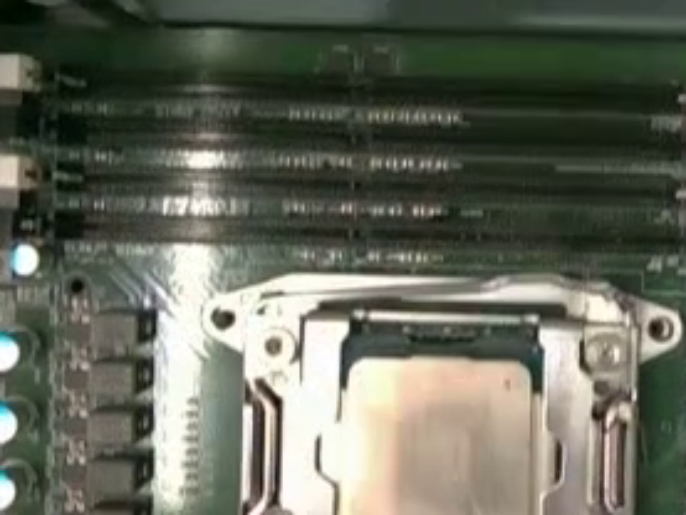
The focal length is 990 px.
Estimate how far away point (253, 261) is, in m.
0.211
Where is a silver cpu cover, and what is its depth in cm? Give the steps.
Position in the image: (439, 424)
Opposite edges: (246, 449), (635, 457)
Apparent size = sqrt((635 - 246)**2 + (457 - 449)**2) = 389 px
Actual size ~ 8.2 cm
Distance = focal length * actual size / apparent size = 990 * 8.2 / 389 = 20.9 cm
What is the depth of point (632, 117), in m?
0.211
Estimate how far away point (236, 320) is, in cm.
21.0
